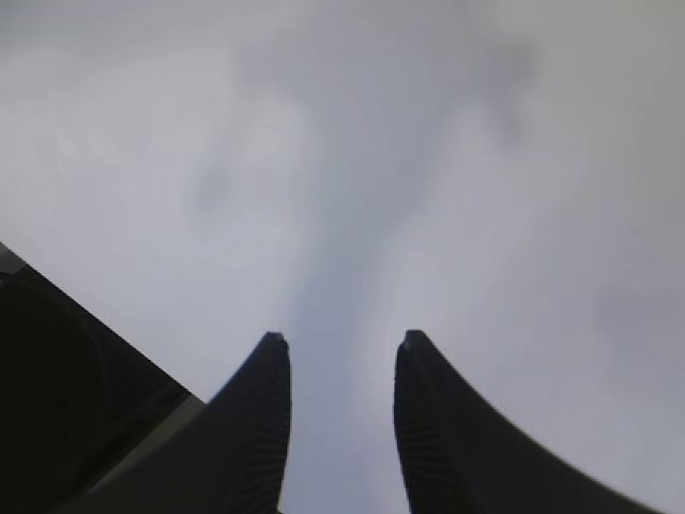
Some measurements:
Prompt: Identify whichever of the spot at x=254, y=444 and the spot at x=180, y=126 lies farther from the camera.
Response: The spot at x=180, y=126 sits farther back.

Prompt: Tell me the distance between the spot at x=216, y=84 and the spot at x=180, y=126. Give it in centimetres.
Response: Roughly 3.3 centimetres.

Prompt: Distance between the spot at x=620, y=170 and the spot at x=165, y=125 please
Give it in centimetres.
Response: Looks like 26.7 centimetres.

